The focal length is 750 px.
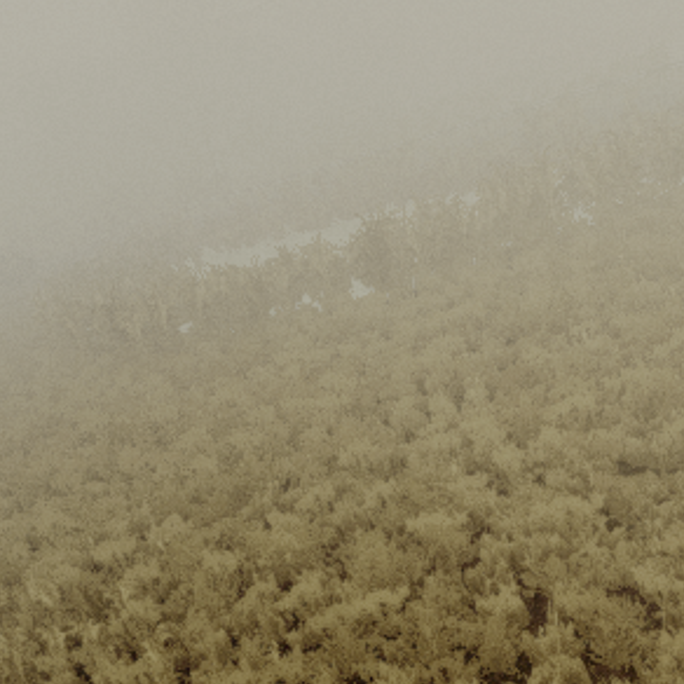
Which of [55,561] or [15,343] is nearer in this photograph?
[55,561]

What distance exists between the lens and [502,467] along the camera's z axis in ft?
29.7

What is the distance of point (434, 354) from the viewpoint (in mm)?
12970

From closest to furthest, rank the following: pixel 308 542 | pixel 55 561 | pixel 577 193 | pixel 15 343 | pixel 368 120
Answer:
pixel 308 542
pixel 55 561
pixel 577 193
pixel 15 343
pixel 368 120

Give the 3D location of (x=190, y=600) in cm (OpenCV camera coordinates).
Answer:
(-171, 292, 798)

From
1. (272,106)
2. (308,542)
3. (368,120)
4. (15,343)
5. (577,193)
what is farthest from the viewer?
(272,106)

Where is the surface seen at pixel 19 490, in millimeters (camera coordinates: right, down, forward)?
(-5821, 2671, 12601)

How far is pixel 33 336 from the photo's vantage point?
2803cm

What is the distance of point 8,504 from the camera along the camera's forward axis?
1257 cm

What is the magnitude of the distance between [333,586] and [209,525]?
2715mm

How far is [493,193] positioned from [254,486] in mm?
12750

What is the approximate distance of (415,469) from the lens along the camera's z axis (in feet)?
31.3

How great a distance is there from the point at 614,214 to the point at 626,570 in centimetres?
1244

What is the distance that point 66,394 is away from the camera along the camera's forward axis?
17013 mm

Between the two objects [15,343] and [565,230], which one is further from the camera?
[15,343]

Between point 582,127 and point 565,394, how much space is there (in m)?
21.7

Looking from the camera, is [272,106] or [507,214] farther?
[272,106]

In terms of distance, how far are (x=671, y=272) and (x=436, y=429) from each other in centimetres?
626
